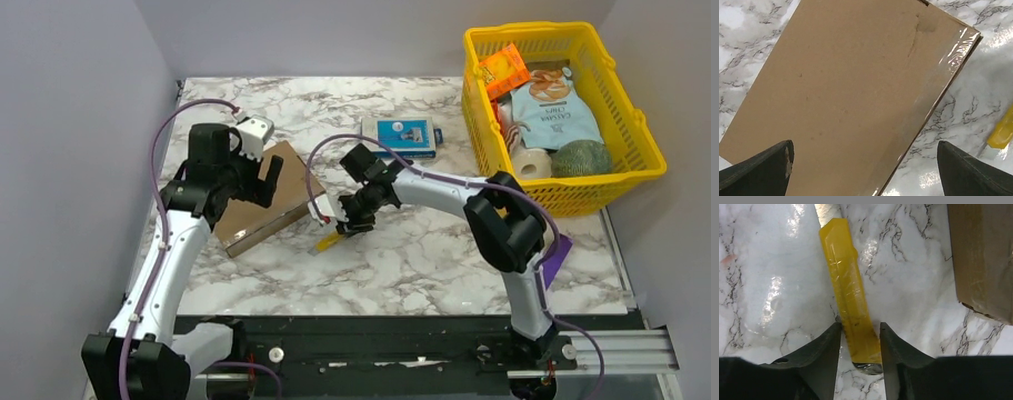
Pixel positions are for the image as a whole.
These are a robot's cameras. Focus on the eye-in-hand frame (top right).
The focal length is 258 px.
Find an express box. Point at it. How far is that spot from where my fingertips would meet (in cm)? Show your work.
Where the fingertips would meet: pixel (863, 146), depth ≈ 14.9 cm
Express box: pixel (847, 92), depth ≈ 27.2 cm
Forward = object depth - fingertip depth = 27.2 - 14.9 = 12.3 cm
Right of the fingertips ≈ -2.3 cm
Down from the fingertips ≈ -4.2 cm
Total distance = √(forward² + right² + down²) = √(12.3² + (-2.3)² + (-4.2)²) = 13.2 cm
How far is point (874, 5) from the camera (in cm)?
26.8
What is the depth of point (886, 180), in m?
0.269
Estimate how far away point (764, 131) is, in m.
0.282
